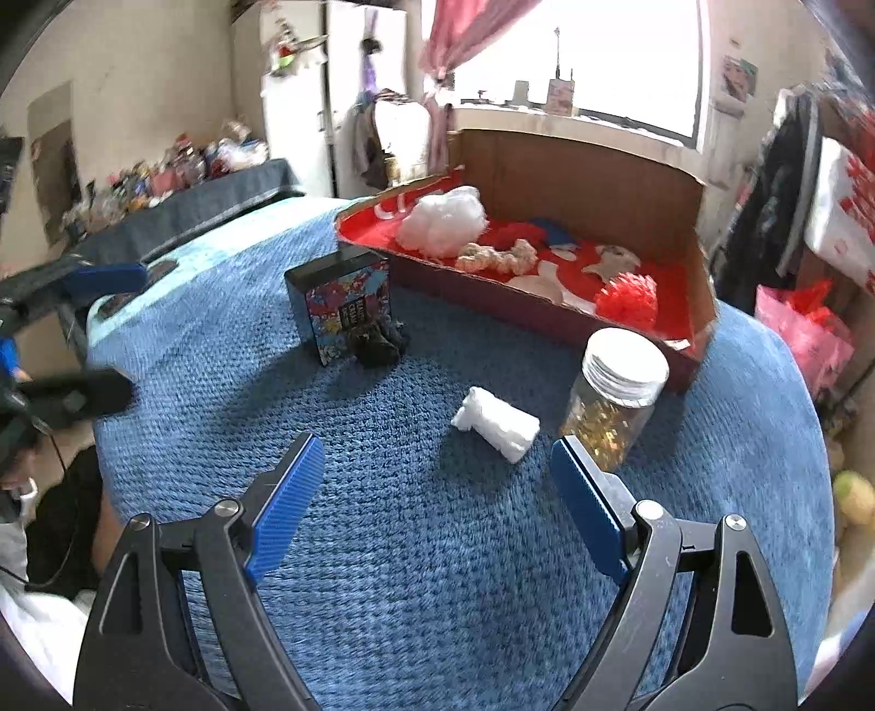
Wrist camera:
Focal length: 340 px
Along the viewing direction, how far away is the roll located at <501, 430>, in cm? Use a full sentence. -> The camera is separated from the roll located at <501, 430> by 17.9 centimetres.
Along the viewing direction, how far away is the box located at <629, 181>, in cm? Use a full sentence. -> The camera is separated from the box located at <629, 181> by 34.6 centimetres.
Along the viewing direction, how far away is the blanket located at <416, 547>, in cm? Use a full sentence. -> The camera is separated from the blanket located at <416, 547> by 14.5 centimetres.
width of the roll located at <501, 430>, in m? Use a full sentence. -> For the roll located at <501, 430>, the width is 0.025 metres.
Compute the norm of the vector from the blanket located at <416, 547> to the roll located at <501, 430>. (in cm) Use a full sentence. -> The straight-line distance between the blanket located at <416, 547> and the roll located at <501, 430> is 7.7 centimetres.
